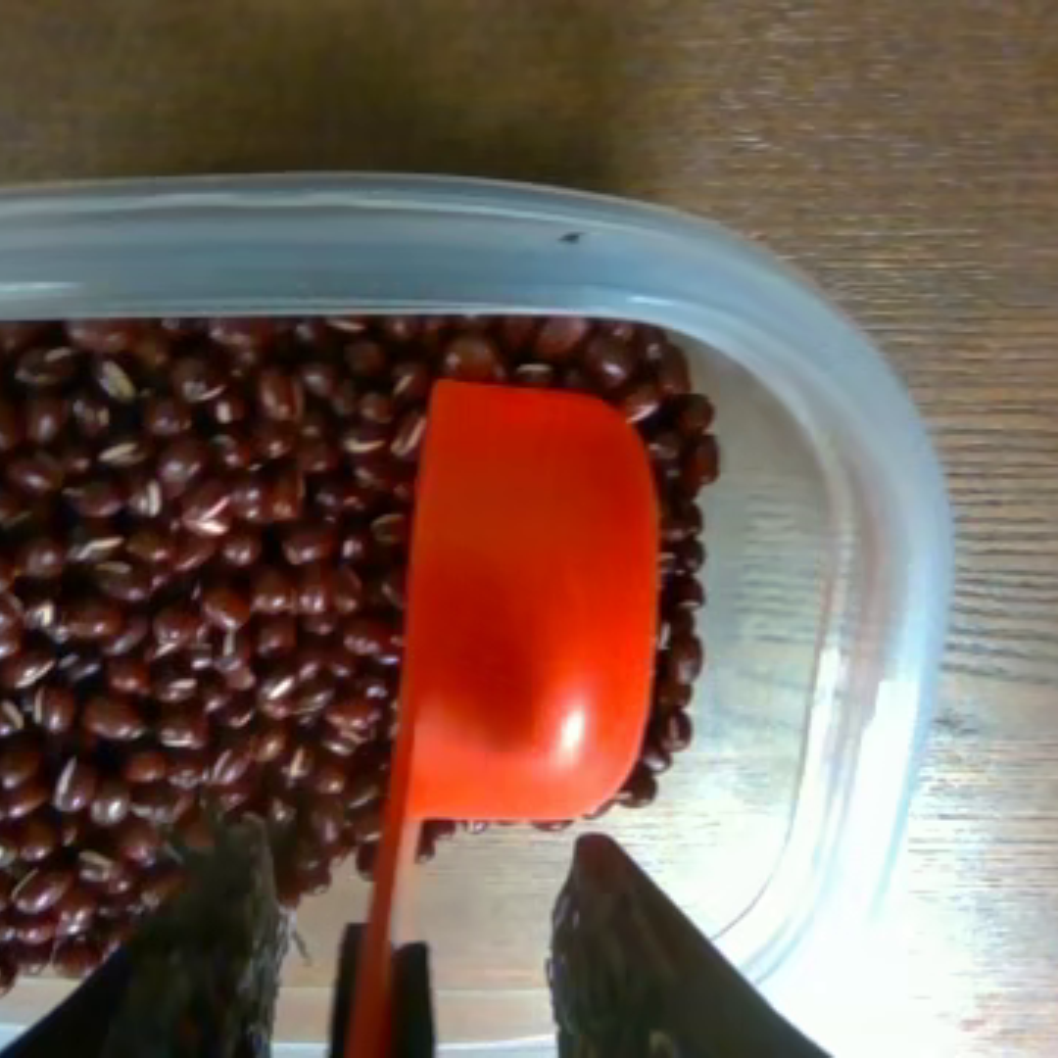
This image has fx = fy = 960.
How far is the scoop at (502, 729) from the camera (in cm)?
12.0
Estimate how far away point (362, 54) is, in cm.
15.0
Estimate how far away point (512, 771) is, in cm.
11.1
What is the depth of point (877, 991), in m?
0.224
